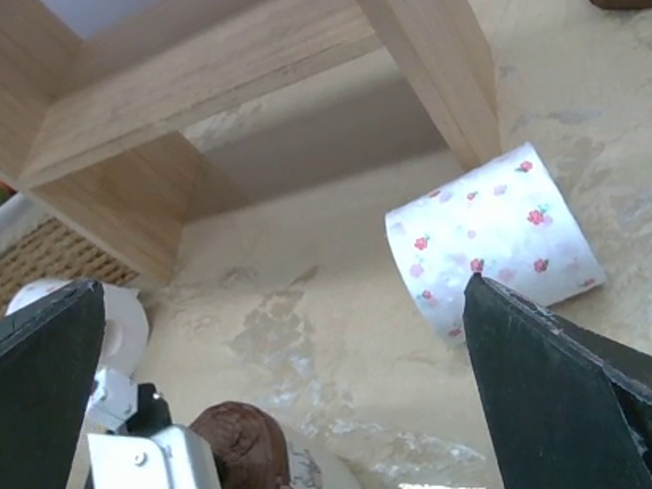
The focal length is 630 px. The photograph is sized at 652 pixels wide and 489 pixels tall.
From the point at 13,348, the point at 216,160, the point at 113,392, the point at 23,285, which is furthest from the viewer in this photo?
the point at 216,160

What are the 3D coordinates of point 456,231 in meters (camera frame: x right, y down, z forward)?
(0.086, -0.009, 0.422)

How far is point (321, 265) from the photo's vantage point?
611 mm

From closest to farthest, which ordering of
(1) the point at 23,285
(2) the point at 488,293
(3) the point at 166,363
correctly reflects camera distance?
(2) the point at 488,293 < (3) the point at 166,363 < (1) the point at 23,285

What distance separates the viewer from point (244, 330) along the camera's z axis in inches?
24.37

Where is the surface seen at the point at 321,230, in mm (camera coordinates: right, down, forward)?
(-6, -15, 634)

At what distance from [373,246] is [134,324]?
276 mm

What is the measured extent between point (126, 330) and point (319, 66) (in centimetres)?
38.4

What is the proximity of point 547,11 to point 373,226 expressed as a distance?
279mm

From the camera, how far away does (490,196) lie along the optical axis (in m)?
0.419

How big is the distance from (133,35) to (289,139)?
218 mm

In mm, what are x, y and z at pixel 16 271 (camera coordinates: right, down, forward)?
(-357, 32, 703)

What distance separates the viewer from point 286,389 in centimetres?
55.8

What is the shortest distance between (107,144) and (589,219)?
388 mm

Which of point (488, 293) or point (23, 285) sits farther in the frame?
point (23, 285)

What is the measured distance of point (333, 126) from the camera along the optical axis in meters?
0.708

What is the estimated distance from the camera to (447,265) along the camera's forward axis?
42.0 centimetres

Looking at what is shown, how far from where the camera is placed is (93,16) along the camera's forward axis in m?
0.859

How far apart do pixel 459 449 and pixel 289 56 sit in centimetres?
30.1

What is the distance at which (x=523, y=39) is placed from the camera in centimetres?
62.5

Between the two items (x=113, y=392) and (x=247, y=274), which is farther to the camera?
(x=247, y=274)

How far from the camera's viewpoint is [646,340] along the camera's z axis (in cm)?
42.8

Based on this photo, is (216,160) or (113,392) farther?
(216,160)
